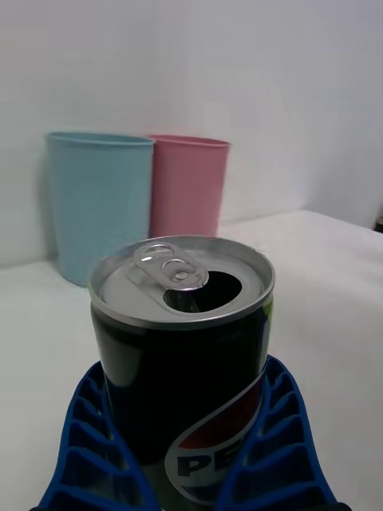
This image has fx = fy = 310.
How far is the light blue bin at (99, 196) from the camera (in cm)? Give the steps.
Physical span ≈ 14.8 cm
Edge pixels: (52, 207), (149, 211)
Span in pixels = √((149 − 52)² + (211 − 207)²) = 97 px
Distance from the camera = focal length × physical span / span in pixels = 310 × 14.8 / 97 = 47.3 cm
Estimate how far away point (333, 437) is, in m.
0.295
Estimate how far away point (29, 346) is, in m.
0.376
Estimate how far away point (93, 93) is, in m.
0.525
